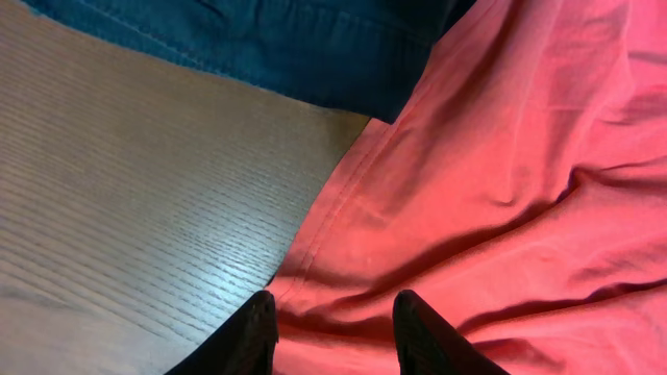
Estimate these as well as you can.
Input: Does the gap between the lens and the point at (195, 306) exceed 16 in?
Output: no
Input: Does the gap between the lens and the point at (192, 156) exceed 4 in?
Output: yes
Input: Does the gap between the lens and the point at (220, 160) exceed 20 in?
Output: no
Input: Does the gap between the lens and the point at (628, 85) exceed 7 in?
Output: yes
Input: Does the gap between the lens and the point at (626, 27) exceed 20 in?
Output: no
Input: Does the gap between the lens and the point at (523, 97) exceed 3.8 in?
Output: yes
